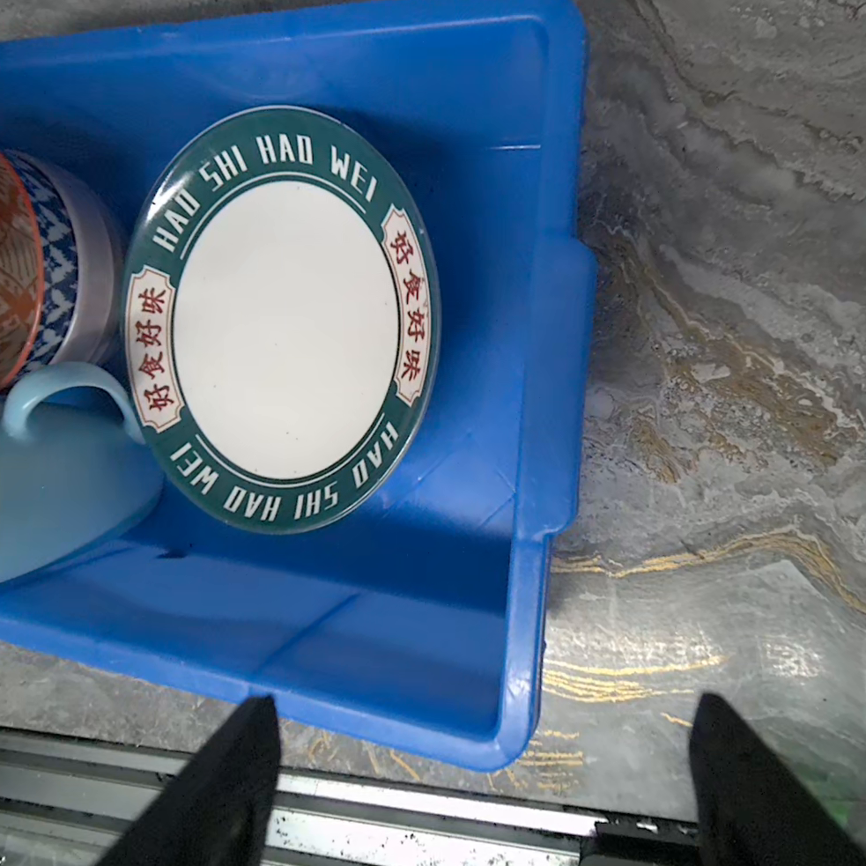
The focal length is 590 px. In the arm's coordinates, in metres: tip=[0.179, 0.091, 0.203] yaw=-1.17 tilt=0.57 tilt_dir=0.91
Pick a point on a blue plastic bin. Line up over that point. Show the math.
Blue plastic bin: at (380, 618)
Spot straight below the gripper: (600, 514)
Gap right in the picture ≈ -0.101 m
Gap up in the picture ≈ -0.045 m
Picture right, in the arm's axes = (cos(yaw), sin(yaw)) = (cos(-1.17), sin(-1.17)) = (0.390, -0.921)
Picture up, in the arm's axes = (-sin(yaw), cos(yaw)) = (0.921, 0.390)
Move = gap right × picture right + gap up × picture up = -0.101 × (0.390, -0.921) + (-0.045) × (0.921, 0.390) = (-0.081, 0.075) m
New position = tip + move = (0.179, 0.091) + (-0.081, 0.075) = (0.098, 0.166) m
Distance to move = √((-0.081)² + 0.075²) = 0.110 m
Lined up already (within 0.02 m)? 0.110 ≥ 0.02, so no
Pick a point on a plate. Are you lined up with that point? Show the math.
Plate: at (279, 270)
Spot straight below the gripper: (600, 514)
Gap right in the picture ≈ -0.147 m
Gap up in the picture ≈ 0.110 m
Picture right, in the arm's axes = (cos(yaw), sin(yaw)) = (cos(-1.17), sin(-1.17)) = (0.390, -0.921)
Picture up, in the arm's axes = (-sin(yaw), cos(yaw)) = (0.921, 0.390)
Move = gap right × picture right + gap up × picture up = -0.147 × (0.390, -0.921) + 0.110 × (0.921, 0.390) = (0.044, 0.178) m
New position = tip + move = (0.179, 0.091) + (0.044, 0.178) = (0.223, 0.269) m
Distance to move = √(0.044² + 0.178²) = 0.183 m
Lined up (within 0.02 m)? 0.183 ≥ 0.02, so no
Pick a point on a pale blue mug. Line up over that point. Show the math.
Pale blue mug: at (74, 483)
Spot straight below the gripper: (600, 514)
Gap right in the picture ≈ -0.244 m
Gap up in the picture ≈ 0.014 m
Picture right, in the arm's axes = (cos(yaw), sin(yaw)) = (cos(-1.17), sin(-1.17)) = (0.390, -0.921)
Picture up, in the arm's axes = (-sin(yaw), cos(yaw)) = (0.921, 0.390)
Move = gap right × picture right + gap up × picture up = -0.244 × (0.390, -0.921) + 0.014 × (0.921, 0.390) = (-0.082, 0.230) m
New position = tip + move = (0.179, 0.091) + (-0.082, 0.230) = (0.097, 0.321) m
Distance to move = √((-0.082)² + 0.230²) = 0.244 m
Lined up already (within 0.02 m)? 0.244 ≥ 0.02, so no
